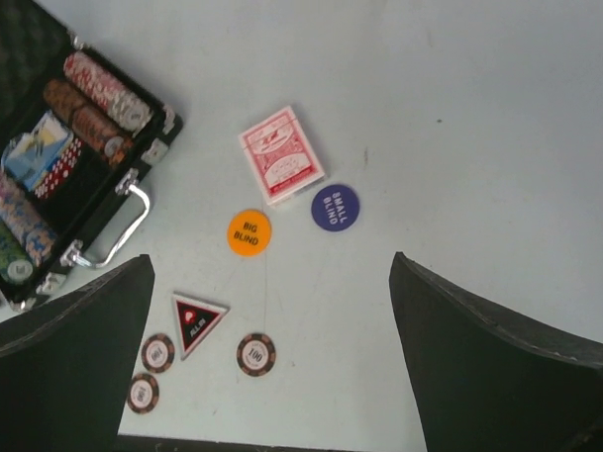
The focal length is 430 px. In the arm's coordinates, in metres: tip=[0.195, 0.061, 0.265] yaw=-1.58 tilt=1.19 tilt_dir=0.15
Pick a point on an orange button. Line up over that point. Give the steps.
Orange button: pixel (248, 233)
Going straight down, the gripper lands at: (376, 310)
Error right in the image ≈ -0.127 m
Error up in the image ≈ 0.081 m
Image right, in the arm's axes = (cos(yaw), sin(yaw)) = (cos(-1.58), sin(-1.58)) = (-0.009, -1.000)
Image up, in the arm's axes = (-sin(yaw), cos(yaw)) = (1.000, -0.009)
Move = error right * image right + error up * image up = -0.127 * (-0.009, -1.000) + 0.081 * (1.000, -0.009) = (0.082, 0.126) m
New position = tip + move = (0.195, 0.061) + (0.082, 0.126) = (0.277, 0.187) m
Distance to move = sqrt(0.082^2 + 0.126^2) = 0.150 m
Lined up to begin with (within 0.02 m)? 0.150 >= 0.02, so no
